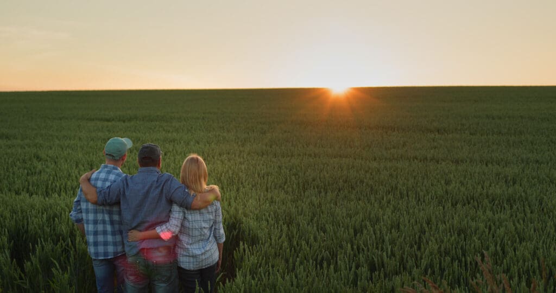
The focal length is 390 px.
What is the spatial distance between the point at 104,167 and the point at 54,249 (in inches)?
55.0

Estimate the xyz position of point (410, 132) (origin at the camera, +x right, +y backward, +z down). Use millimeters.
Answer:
(5166, -15234, -541)

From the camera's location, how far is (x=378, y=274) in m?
3.64

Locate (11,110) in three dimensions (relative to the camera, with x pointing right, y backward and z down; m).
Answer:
(-17.37, -25.44, -2.32)

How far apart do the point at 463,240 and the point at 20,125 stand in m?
19.3

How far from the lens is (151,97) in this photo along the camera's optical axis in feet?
120

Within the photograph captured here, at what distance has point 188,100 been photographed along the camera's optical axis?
112 ft

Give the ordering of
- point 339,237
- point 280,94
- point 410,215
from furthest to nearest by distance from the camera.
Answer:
1. point 280,94
2. point 410,215
3. point 339,237

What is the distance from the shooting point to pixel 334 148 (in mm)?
11555

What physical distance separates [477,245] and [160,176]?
10.5 feet

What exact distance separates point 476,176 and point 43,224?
749cm

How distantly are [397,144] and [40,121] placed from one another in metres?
17.1

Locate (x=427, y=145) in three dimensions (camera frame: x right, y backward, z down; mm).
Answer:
(4643, -12102, -25)

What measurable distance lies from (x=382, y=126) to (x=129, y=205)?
49.8ft

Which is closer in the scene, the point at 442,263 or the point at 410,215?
the point at 442,263

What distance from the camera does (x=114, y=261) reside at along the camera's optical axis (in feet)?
11.1

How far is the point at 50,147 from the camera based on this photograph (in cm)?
1187

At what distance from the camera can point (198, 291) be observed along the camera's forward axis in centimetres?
337

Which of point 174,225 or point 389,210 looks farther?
point 389,210

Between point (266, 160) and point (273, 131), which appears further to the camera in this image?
point (273, 131)

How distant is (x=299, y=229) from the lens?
4.49 metres

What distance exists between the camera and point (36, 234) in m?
4.43

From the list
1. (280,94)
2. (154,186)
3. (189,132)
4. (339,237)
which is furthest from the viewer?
(280,94)
